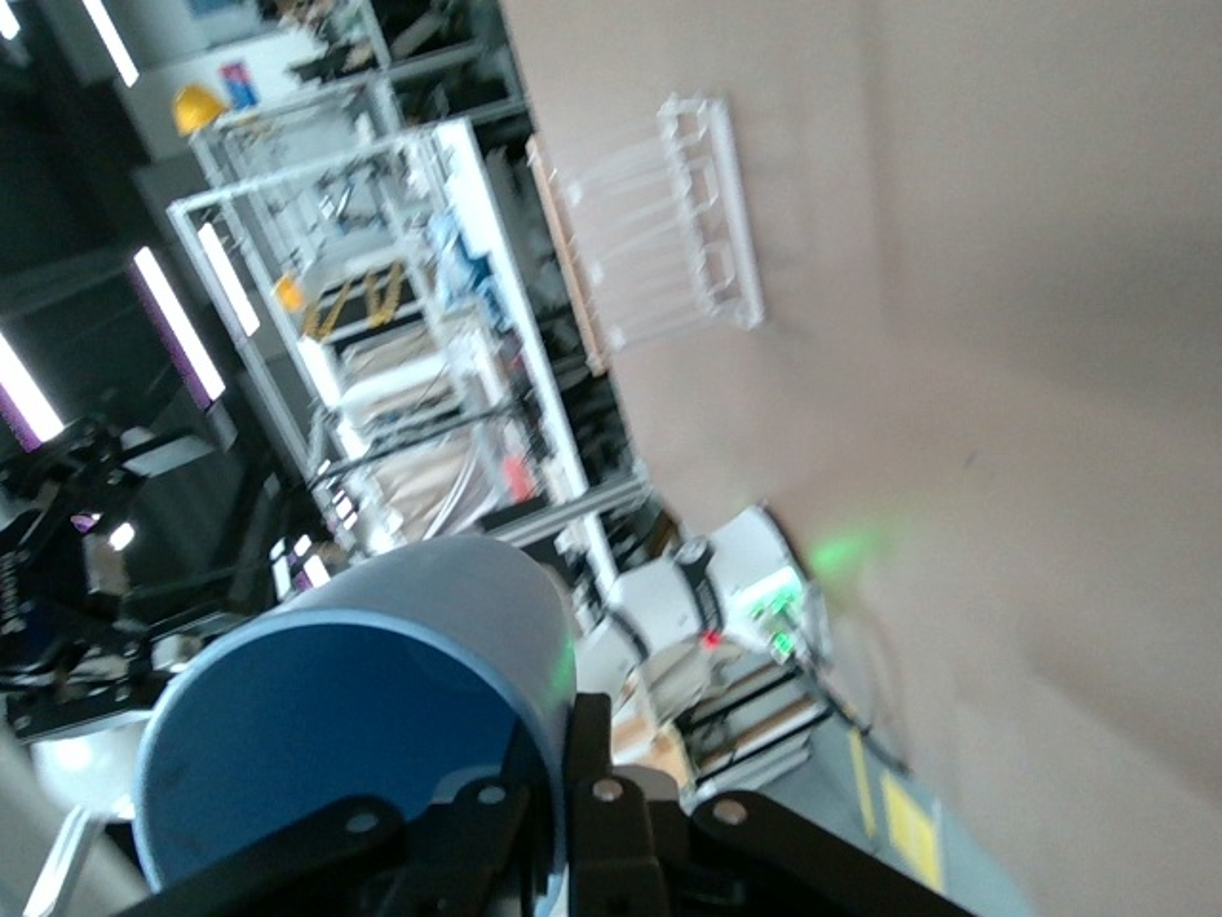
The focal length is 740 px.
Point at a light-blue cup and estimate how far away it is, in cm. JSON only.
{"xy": [388, 686], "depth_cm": 21.1}
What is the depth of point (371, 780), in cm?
19.3
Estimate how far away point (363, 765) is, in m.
0.19
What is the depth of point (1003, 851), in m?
0.77
